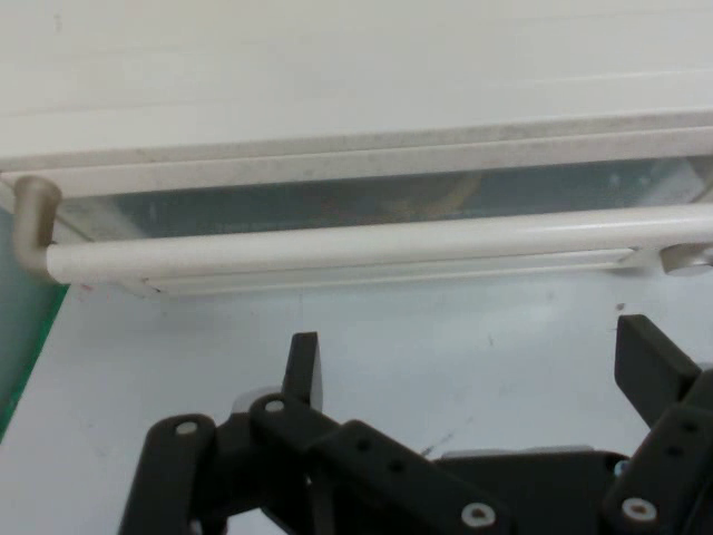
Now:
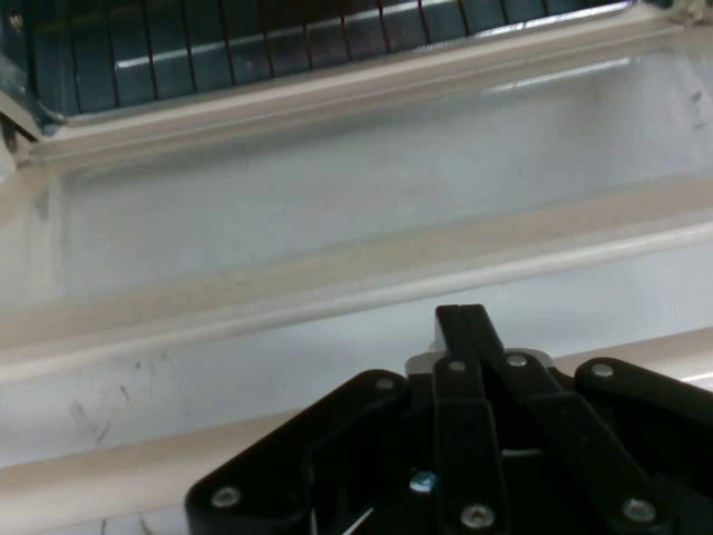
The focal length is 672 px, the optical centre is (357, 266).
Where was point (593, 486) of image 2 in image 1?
on the gripper
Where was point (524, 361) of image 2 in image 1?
on the gripper
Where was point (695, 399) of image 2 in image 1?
on the gripper
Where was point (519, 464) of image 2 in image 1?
on the gripper
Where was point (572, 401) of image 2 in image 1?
on the gripper
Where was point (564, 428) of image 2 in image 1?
on the gripper
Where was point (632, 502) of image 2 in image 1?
on the gripper
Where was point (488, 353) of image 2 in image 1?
on the gripper
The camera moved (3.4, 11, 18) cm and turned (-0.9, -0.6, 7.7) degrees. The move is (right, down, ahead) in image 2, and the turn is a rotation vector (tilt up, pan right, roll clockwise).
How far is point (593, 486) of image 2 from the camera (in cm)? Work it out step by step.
In image 1: it moves with the camera, so can't triangulate
Depth by eye ≈ 9.9 cm
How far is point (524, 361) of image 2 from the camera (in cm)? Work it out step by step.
In image 1: it moves with the camera, so can't triangulate
Depth by eye ≈ 14.7 cm
